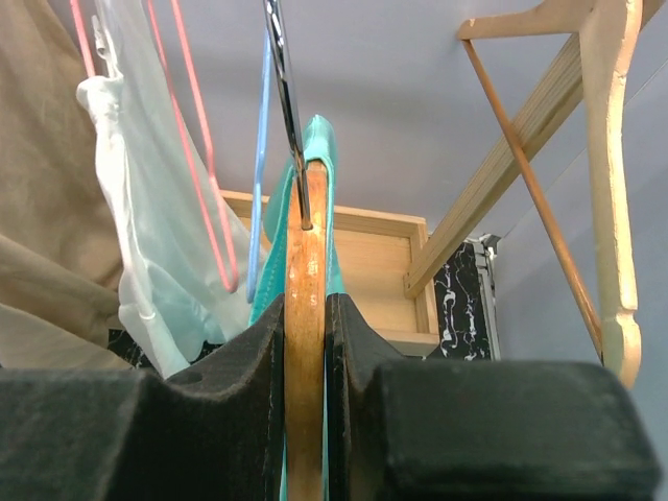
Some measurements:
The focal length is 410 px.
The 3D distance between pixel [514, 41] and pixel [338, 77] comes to 22 cm.
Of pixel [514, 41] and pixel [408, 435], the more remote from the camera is pixel [514, 41].
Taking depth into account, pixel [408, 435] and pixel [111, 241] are 55 cm apart.
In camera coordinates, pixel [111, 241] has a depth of 50 cm.
